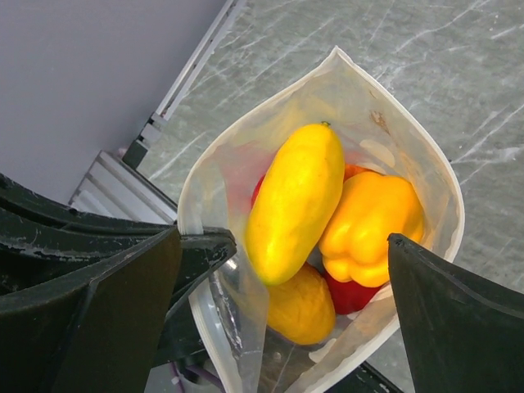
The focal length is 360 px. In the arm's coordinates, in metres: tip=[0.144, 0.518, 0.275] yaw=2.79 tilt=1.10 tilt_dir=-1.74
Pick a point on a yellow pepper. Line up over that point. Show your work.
Yellow pepper: at (379, 210)
Going straight down, the gripper lands at: (343, 250)
Error right in the image ≈ 0.026 m
Error up in the image ≈ 0.028 m
Image right, in the arm's axes = (cos(yaw), sin(yaw)) = (cos(2.79), sin(2.79)) = (-0.939, 0.344)
Image up, in the arm's axes = (-sin(yaw), cos(yaw)) = (-0.344, -0.939)
Move = error right · image right + error up · image up = 0.026 · (-0.939, 0.344) + 0.028 · (-0.344, -0.939) = (-0.034, -0.017) m
New position = tip + move = (0.144, 0.518) + (-0.034, -0.017) = (0.110, 0.501) m
Distance to move = √((-0.034)² + (-0.017)²) = 0.038 m
Lined up before the move (within 0.02 m)? 0.038 ≥ 0.02, so no
